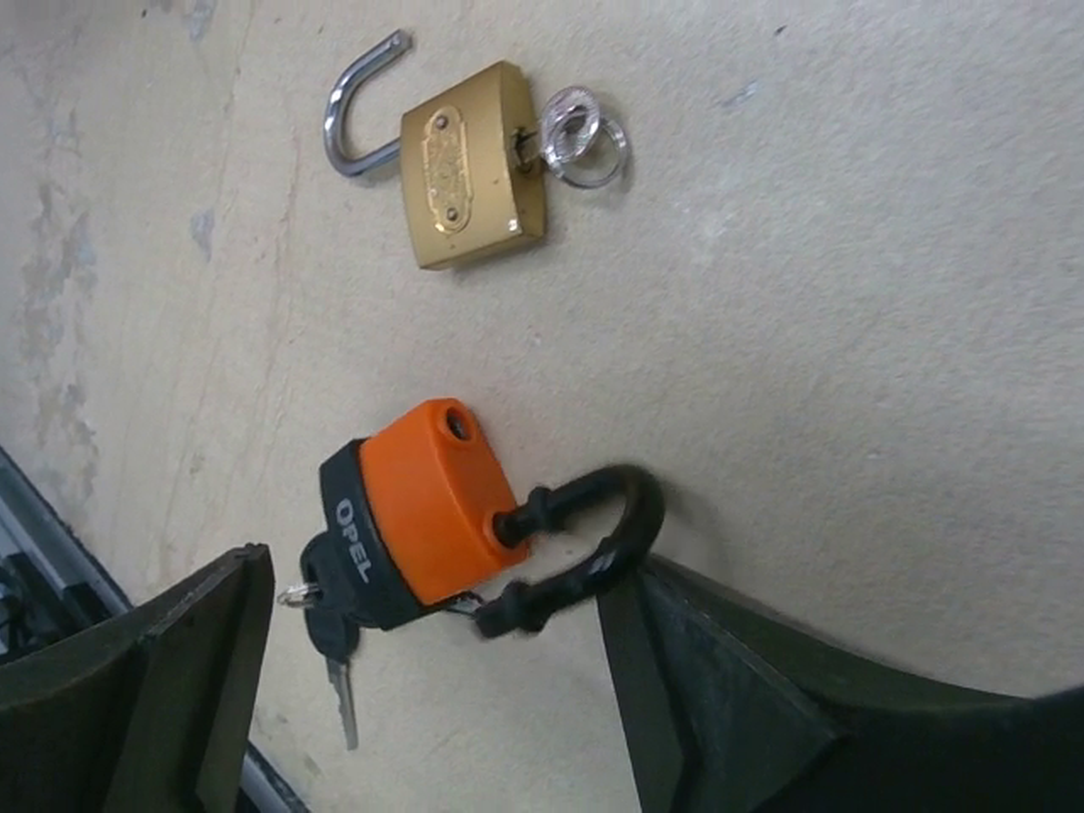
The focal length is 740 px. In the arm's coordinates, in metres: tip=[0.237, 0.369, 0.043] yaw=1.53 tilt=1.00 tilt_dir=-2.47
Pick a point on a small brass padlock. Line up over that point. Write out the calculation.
Small brass padlock: at (471, 160)
Spot straight below the gripper: (462, 539)
Error right in the picture ≈ -0.006 m
Error up in the picture ≈ 0.079 m
Picture right, in the arm's axes = (cos(yaw), sin(yaw)) = (cos(1.53), sin(1.53)) = (0.041, 0.999)
Picture up, in the arm's axes = (-sin(yaw), cos(yaw)) = (-0.999, 0.041)
Move = error right · picture right + error up · picture up = -0.006 · (0.041, 0.999) + 0.079 · (-0.999, 0.041) = (-0.079, -0.003) m
Goal = tip + move = (0.237, 0.369) + (-0.079, -0.003) = (0.158, 0.366) m
Distance to move = √((-0.079)² + (-0.003)²) = 0.079 m
Lined up to begin with (within 0.02 m)? 0.079 ≥ 0.02, so no
